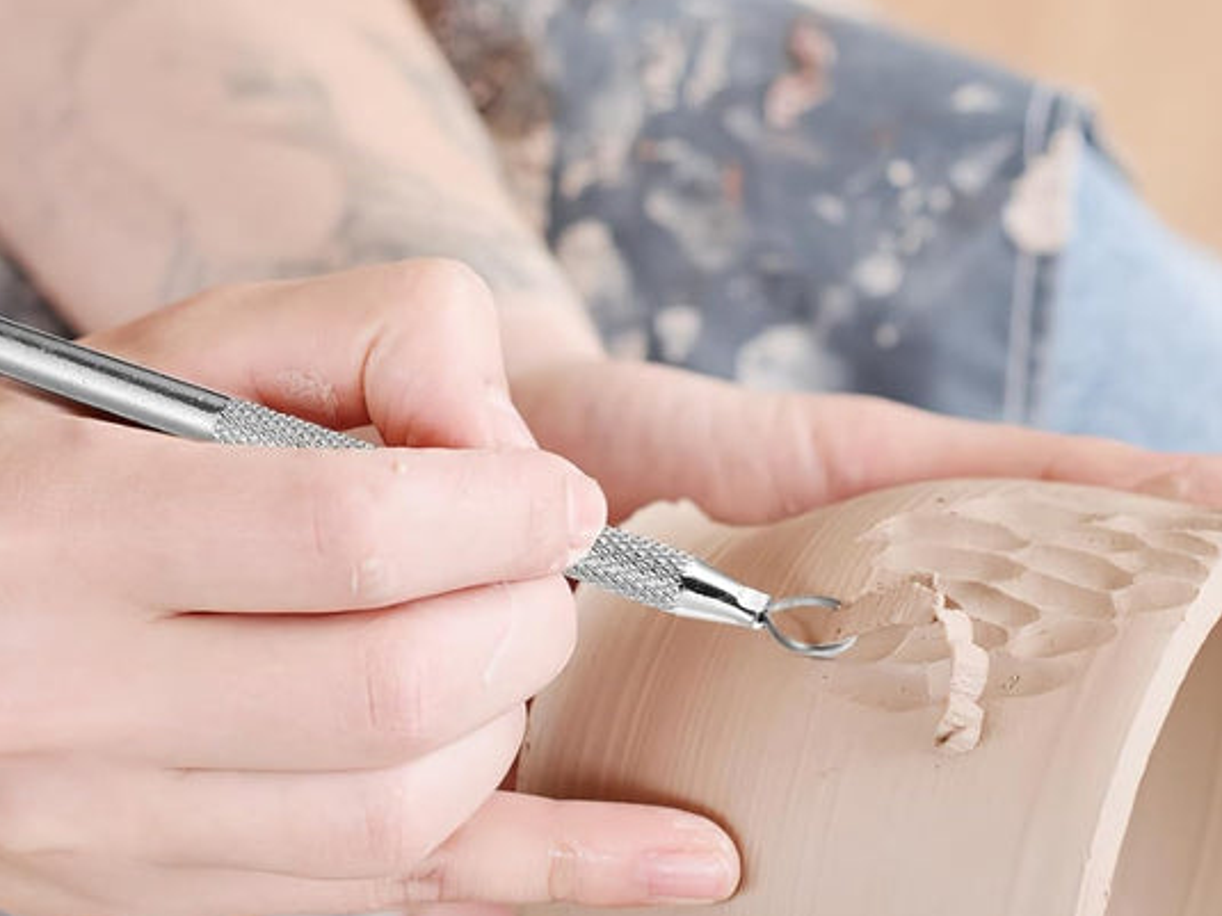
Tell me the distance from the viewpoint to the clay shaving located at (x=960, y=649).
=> 33.9 centimeters
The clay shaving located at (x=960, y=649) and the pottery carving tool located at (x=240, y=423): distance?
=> 8.8 centimeters
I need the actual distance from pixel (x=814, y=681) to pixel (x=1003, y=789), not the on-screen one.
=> 2.9 centimeters
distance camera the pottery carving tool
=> 32.3 centimeters
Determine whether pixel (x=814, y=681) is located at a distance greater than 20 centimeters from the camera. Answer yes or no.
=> Yes
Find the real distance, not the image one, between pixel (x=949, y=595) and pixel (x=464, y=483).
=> 7.3 centimeters
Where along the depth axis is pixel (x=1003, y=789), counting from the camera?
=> 33.3 centimeters
